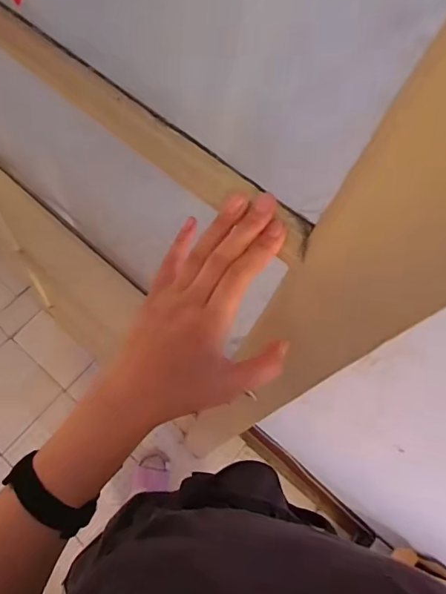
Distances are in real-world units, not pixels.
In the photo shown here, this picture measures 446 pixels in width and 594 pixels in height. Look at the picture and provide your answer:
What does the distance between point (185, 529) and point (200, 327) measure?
17.5 centimetres

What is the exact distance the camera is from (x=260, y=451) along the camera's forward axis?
4.720ft

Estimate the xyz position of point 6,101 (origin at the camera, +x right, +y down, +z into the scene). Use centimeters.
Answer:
(-38.0, -34.0, 71.1)

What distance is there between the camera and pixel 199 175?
1.091ft

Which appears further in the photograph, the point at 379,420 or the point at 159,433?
the point at 159,433

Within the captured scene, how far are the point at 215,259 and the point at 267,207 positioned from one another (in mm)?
51

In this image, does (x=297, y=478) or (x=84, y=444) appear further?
(x=297, y=478)

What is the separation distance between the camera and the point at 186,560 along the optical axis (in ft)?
1.100

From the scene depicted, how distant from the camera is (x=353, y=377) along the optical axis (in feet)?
3.630

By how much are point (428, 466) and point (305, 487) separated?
0.493 m

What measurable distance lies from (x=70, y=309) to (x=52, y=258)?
0.189 meters

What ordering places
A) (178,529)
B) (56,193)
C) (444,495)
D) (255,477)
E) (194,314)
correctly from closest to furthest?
(194,314) → (178,529) → (255,477) → (56,193) → (444,495)

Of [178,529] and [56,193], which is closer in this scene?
[178,529]

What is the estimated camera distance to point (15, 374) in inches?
57.17

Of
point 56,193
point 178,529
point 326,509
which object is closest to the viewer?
point 178,529

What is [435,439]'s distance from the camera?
0.975m

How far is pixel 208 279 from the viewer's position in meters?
0.315

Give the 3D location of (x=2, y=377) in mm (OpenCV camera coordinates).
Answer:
(-787, 287, 1438)

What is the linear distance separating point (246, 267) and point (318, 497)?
1261 millimetres

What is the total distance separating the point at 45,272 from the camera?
1.375 meters

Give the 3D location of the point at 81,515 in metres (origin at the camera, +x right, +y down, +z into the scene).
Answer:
(-0.115, 0.174, 0.334)

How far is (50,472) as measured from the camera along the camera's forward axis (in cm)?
30.4

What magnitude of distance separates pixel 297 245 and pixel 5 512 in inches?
11.62
